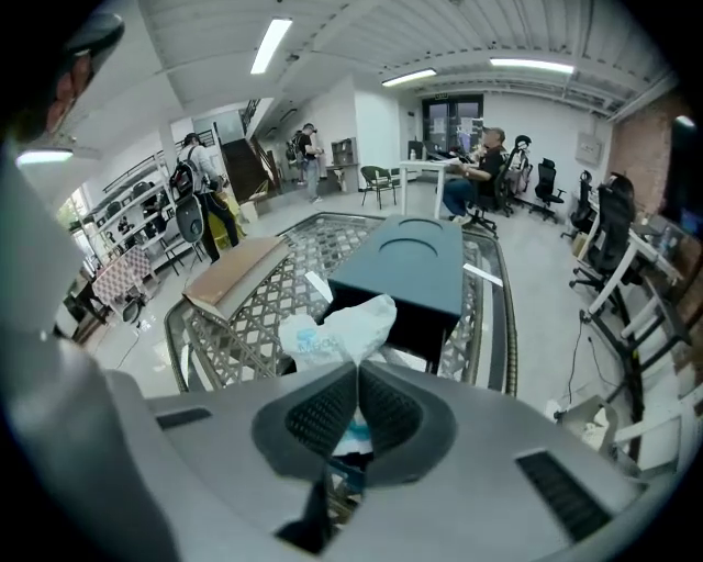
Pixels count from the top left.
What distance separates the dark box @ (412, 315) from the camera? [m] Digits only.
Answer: 0.166
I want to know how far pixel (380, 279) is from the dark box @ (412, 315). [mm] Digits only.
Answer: 53
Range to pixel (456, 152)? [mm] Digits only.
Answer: 2118
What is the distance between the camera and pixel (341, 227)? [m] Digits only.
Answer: 0.513
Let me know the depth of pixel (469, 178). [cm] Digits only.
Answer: 142.7
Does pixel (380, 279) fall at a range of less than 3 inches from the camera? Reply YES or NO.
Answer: NO.
